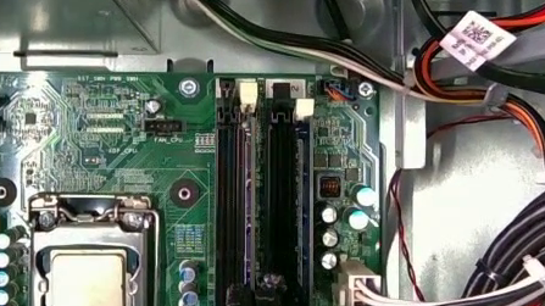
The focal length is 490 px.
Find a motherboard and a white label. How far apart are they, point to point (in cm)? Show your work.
Motherboard: at (39, 220), depth ≈ 19.5 cm
White label: at (476, 42), depth ≈ 12.8 cm
Offset in the image plane ≈ 15.4 cm
Depth offset = 19.5 - 12.8 = 6.7 cm
Straight-line distance = √(offset in the image plane² + depth offset²) = √(15.4² + 6.7²) = 16.8 cm
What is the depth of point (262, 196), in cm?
19.3
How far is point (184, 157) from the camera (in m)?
0.200
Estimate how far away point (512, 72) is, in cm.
13.5
